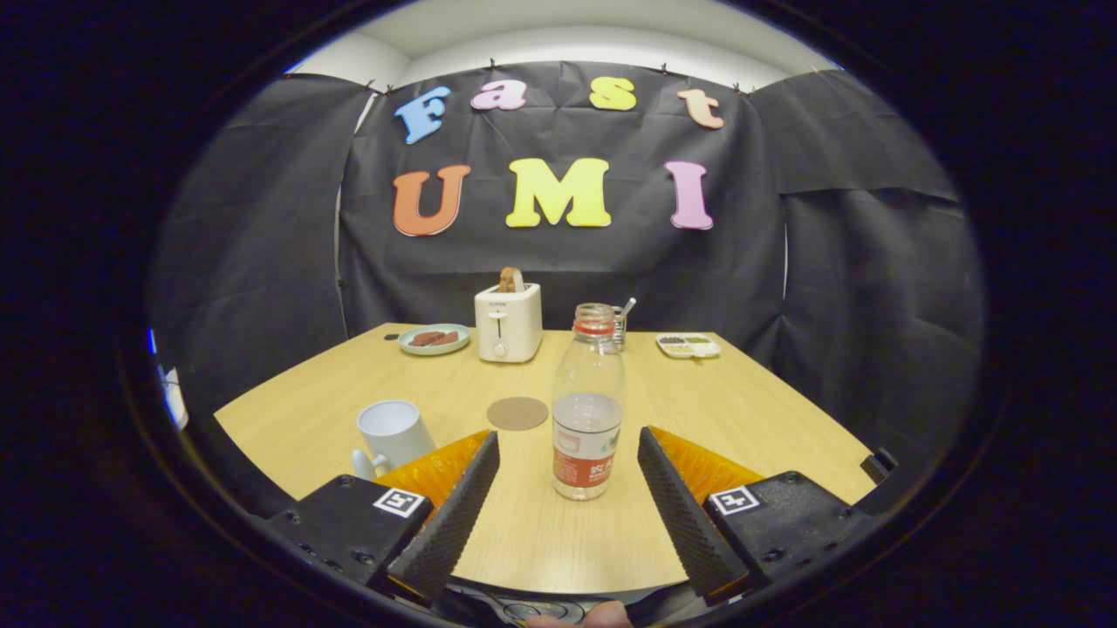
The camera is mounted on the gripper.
To fit around the bottle, the fingers should spread 53 millimeters.
Checking the plate at (443, 328) against the toaster, the farther from the camera turns out to be the plate.
The bottle has a depth from the camera of 206 millimeters.
The depth of the cup is 263 millimeters.
